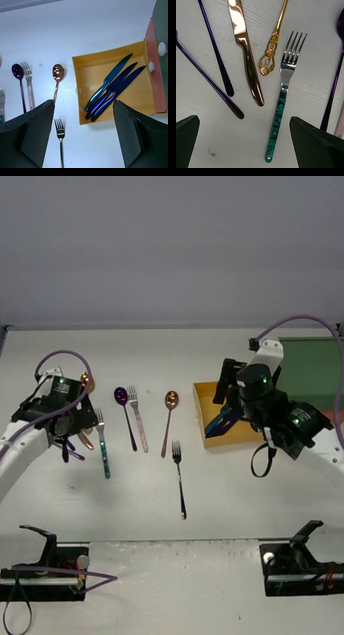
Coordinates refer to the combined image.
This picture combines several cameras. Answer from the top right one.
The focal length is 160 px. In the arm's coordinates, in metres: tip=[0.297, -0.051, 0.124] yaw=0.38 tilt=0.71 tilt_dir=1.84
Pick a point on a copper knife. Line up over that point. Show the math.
Copper knife: at (245, 49)
Going straight down, the gripper lands at: (239, 99)
Offset right in the image: about 0.008 m
Offset up in the image: about 0.077 m
Image right, in the arm's axes = (cos(yaw), sin(yaw)) = (cos(0.38), sin(0.38)) = (0.929, 0.371)
Image up, in the arm's axes = (-sin(yaw), cos(yaw)) = (-0.371, 0.929)
Move = offset right * image right + offset up * image up = 0.008 * (0.929, 0.371) + 0.077 * (-0.371, 0.929) = (-0.021, 0.075) m
Target = tip + move = (0.297, -0.051) + (-0.021, 0.075) = (0.276, 0.024) m
Length of the move = sqrt((-0.021)^2 + 0.075^2) = 0.078 m
Lined up before the move (within 0.02 m)? 0.078 >= 0.02, so no
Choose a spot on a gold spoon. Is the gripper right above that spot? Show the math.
Gold spoon: at (272, 45)
Going straight down, the gripper lands at: (239, 99)
Offset right in the image: about 0.049 m
Offset up in the image: about 0.084 m
Image right, in the arm's axes = (cos(yaw), sin(yaw)) = (cos(0.38), sin(0.38)) = (0.929, 0.371)
Image up, in the arm's axes = (-sin(yaw), cos(yaw)) = (-0.371, 0.929)
Move = offset right * image right + offset up * image up = 0.049 * (0.929, 0.371) + 0.084 * (-0.371, 0.929) = (0.014, 0.096) m
Target = tip + move = (0.297, -0.051) + (0.014, 0.096) = (0.311, 0.045) m
Length of the move = sqrt(0.014^2 + 0.096^2) = 0.097 m
Lined up (within 0.02 m)? 0.097 >= 0.02, so no
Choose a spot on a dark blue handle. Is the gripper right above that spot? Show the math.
Dark blue handle: at (216, 53)
Going straight down, the gripper lands at: (239, 99)
Offset right in the image: about -0.034 m
Offset up in the image: about 0.071 m
Image right, in the arm's axes = (cos(yaw), sin(yaw)) = (cos(0.38), sin(0.38)) = (0.929, 0.371)
Image up, in the arm's axes = (-sin(yaw), cos(yaw)) = (-0.371, 0.929)
Move = offset right * image right + offset up * image up = -0.034 * (0.929, 0.371) + 0.071 * (-0.371, 0.929) = (-0.058, 0.053) m
Target = tip + move = (0.297, -0.051) + (-0.058, 0.053) = (0.239, 0.002) m
Length of the move = sqrt((-0.058)^2 + 0.053^2) = 0.079 m
Lined up (within 0.02 m)? 0.079 >= 0.02, so no
